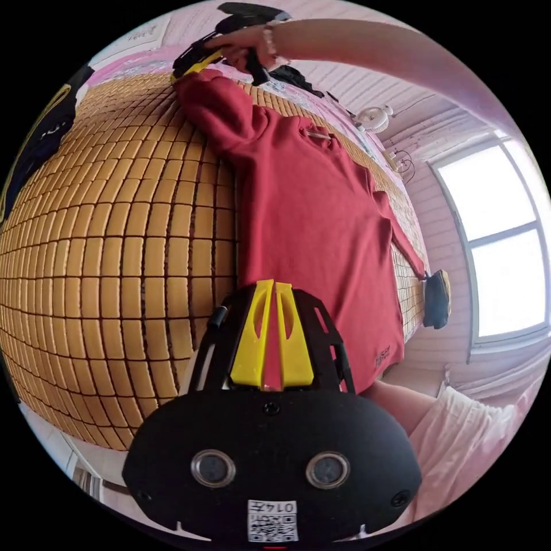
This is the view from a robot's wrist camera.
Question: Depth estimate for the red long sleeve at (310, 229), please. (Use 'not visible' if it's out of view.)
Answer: ~10.1 inches.

